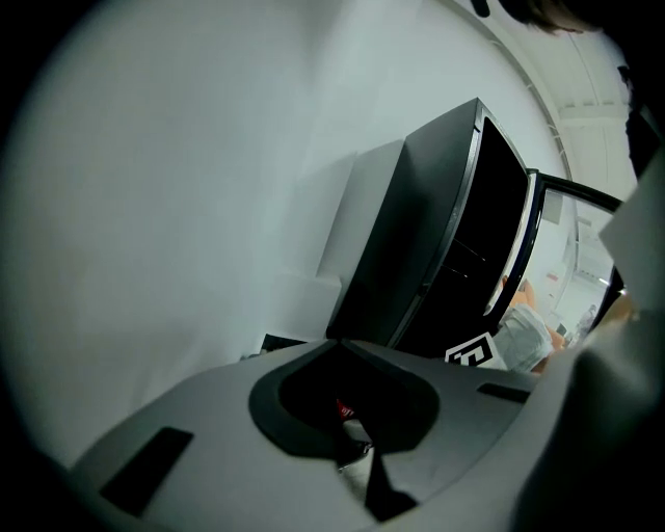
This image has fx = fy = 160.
Is the gap between the camera and pixel (369,281) smaller than 100 centimetres?
yes
Is the gap between the camera and pixel (455,171) smaller than 20 centimetres?
no
Is the gap between the camera and pixel (429,283) smaller than 10 centimetres?
no
Is the gap between the camera and pixel (441,171) smaller than 20 centimetres?
no
Is the gap between the camera and pixel (261,330) smaller than 72 centimetres?
yes
